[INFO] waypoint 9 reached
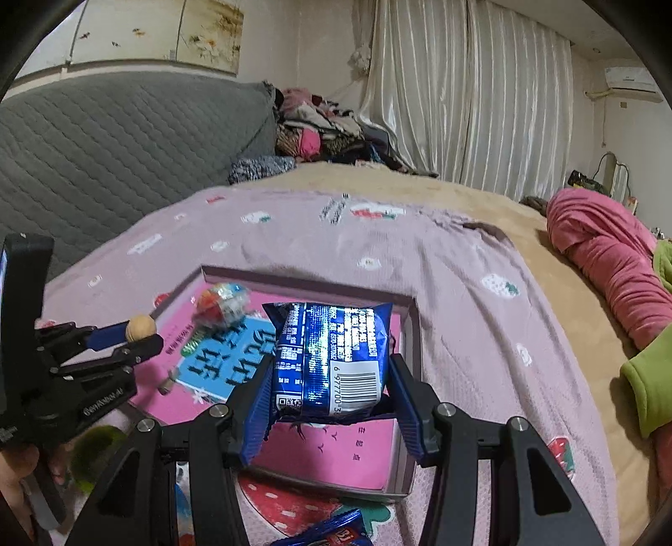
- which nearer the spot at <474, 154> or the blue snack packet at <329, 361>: the blue snack packet at <329, 361>
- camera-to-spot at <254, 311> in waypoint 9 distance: 12.5 in
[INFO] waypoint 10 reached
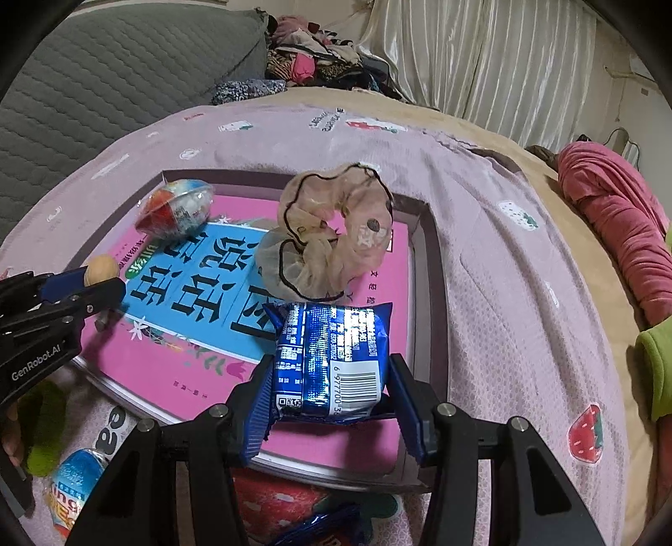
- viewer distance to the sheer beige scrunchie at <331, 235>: 6.4 in
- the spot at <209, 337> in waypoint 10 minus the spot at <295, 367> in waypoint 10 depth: 1.7 in
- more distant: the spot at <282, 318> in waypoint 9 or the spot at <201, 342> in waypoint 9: the spot at <201, 342> in waypoint 9
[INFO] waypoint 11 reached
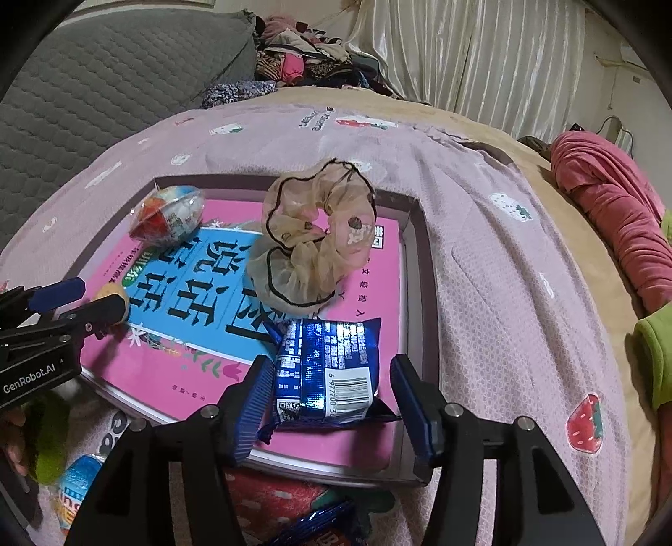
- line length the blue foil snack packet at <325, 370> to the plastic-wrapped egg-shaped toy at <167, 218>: 6.9 in
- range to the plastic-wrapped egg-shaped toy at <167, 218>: 6.9 in
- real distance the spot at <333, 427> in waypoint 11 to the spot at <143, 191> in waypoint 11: 12.3 in
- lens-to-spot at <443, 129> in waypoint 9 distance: 74.5 in
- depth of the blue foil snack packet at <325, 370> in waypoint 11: 4.8 in
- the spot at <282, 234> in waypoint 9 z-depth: 19.1 in
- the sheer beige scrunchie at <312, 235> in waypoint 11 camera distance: 6.5 in
